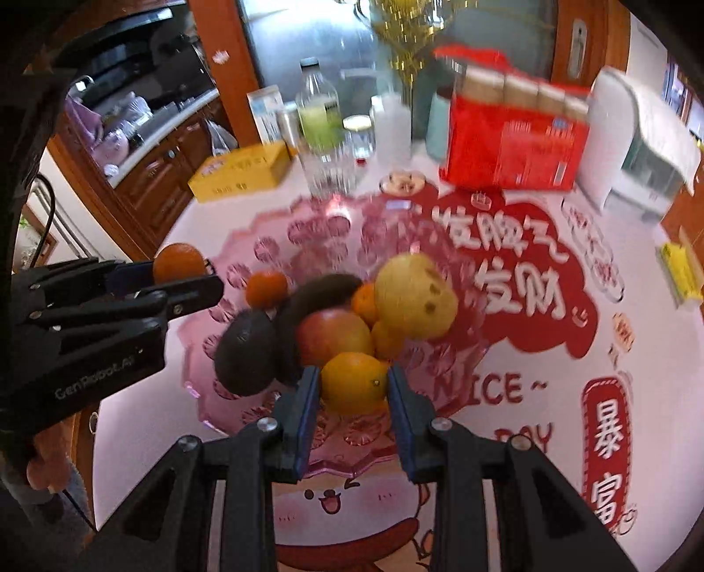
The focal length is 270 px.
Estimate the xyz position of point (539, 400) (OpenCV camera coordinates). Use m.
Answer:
(0.191, 0.100, 0.214)

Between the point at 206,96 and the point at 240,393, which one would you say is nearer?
the point at 240,393

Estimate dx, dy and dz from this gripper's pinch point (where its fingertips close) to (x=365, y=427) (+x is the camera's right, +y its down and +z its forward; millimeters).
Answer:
(8, 57, 57)

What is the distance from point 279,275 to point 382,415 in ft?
0.536

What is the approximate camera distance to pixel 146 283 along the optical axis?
0.427 feet

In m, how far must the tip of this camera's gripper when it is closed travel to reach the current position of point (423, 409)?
0.045

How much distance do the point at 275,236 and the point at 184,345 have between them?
0.157 metres

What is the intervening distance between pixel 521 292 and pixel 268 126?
0.535m

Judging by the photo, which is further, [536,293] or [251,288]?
[536,293]

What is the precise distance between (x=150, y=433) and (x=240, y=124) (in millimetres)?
598

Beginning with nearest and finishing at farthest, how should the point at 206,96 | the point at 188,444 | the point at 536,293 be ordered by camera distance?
the point at 188,444
the point at 536,293
the point at 206,96

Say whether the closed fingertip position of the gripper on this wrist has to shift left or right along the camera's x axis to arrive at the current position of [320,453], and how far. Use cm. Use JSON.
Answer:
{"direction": "left", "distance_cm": 2.4}

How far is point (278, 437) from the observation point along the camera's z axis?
0.078 metres

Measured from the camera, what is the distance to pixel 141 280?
12.6cm

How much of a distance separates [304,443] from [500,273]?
0.301 metres

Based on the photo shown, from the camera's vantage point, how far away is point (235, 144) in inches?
56.81

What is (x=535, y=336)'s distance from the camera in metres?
0.249

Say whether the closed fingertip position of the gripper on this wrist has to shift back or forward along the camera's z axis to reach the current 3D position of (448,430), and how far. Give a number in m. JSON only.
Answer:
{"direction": "back", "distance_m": 0.053}

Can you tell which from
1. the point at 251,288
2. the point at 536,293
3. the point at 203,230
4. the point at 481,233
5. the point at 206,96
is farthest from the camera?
the point at 206,96

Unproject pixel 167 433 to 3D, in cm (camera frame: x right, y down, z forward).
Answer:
(-21.8, 15.2, 23.3)

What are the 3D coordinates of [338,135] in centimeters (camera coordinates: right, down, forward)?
(-2.6, -29.5, 40.9)

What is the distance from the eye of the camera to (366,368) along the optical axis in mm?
119

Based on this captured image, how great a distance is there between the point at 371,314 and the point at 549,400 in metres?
0.211

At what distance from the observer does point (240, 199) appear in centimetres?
42.5

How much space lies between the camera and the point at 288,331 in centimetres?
24.7

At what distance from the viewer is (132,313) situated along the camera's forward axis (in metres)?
0.081
